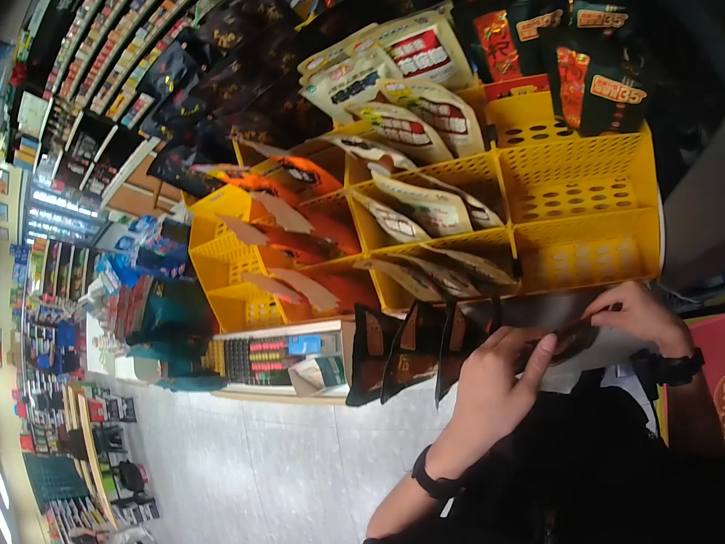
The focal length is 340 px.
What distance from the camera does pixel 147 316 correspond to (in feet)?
2.380

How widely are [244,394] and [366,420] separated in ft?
3.131

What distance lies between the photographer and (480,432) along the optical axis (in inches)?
10.59

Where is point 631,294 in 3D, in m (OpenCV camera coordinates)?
(0.324, 0.025, 0.312)

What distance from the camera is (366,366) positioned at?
522mm

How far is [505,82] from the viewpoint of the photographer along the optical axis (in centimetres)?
42.7

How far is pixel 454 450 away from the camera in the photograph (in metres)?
0.281

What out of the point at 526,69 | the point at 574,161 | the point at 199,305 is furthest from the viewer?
the point at 199,305

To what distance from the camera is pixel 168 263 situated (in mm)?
836

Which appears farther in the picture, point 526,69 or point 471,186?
point 471,186

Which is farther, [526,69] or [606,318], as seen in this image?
[526,69]

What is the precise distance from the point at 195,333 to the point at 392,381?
2.088ft

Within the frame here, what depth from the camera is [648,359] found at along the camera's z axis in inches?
11.80

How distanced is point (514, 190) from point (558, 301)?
0.736 feet

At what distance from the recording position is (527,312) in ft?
1.871

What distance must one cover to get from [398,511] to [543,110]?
693 mm

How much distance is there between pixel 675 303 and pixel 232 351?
153.4cm

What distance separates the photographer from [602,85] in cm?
30.4

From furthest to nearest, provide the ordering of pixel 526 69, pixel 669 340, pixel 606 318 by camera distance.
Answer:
pixel 526 69
pixel 606 318
pixel 669 340

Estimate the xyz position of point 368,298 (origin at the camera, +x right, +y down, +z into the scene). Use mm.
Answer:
(10, 49, 631)

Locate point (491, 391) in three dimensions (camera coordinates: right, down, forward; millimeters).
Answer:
(114, 109, 274)

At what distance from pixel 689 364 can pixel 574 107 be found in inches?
15.65
